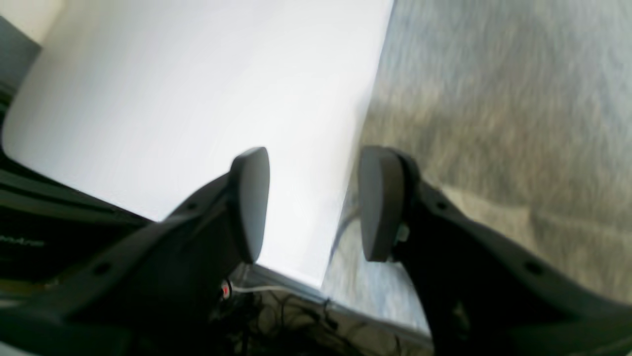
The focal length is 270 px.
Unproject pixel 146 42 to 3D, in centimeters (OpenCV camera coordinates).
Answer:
(-20.4, -16.1, 31.1)

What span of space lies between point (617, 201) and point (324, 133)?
189 millimetres

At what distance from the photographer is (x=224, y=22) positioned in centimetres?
28.3

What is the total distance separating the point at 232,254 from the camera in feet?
0.303

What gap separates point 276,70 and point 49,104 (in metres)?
0.320

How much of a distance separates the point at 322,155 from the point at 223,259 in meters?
0.134

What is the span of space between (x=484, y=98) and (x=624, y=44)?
9.9 centimetres

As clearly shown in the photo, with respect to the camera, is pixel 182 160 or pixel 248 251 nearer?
pixel 248 251

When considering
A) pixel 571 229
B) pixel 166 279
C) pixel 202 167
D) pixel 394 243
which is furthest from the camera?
pixel 202 167

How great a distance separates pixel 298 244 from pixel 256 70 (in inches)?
6.55

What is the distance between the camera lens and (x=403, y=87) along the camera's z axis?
208 mm

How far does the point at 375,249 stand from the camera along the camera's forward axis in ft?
0.312

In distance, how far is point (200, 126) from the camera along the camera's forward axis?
25.3cm

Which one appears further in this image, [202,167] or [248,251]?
[202,167]

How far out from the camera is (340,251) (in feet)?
0.609

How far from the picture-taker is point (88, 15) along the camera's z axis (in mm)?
366

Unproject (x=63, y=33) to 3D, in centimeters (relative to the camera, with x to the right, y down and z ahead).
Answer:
(-36.5, -20.8, 37.1)

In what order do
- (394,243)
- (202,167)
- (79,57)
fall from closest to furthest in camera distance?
1. (394,243)
2. (202,167)
3. (79,57)

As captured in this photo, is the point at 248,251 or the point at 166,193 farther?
the point at 166,193

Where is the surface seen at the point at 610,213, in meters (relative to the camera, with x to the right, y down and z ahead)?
(0.169, 0.019, 0.154)

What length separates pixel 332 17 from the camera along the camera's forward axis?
0.246 metres

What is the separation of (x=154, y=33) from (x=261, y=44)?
0.152 m

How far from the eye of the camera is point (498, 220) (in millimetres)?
167
